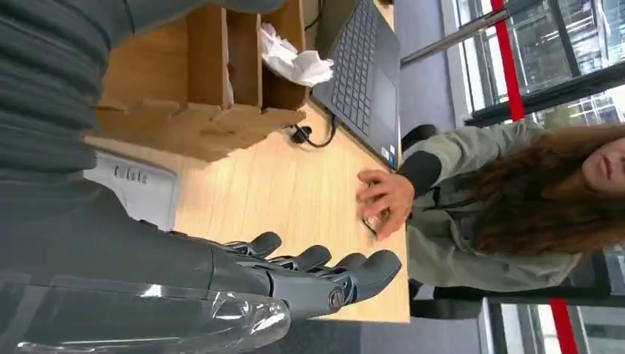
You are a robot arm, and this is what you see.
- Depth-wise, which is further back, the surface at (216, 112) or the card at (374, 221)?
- the card at (374, 221)
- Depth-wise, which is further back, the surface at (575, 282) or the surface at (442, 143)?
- the surface at (575, 282)
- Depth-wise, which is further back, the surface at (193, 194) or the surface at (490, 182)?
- the surface at (490, 182)
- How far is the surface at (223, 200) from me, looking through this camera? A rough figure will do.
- 33cm
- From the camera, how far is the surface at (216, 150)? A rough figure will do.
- 29cm
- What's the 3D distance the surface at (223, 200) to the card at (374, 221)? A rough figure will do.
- 29cm
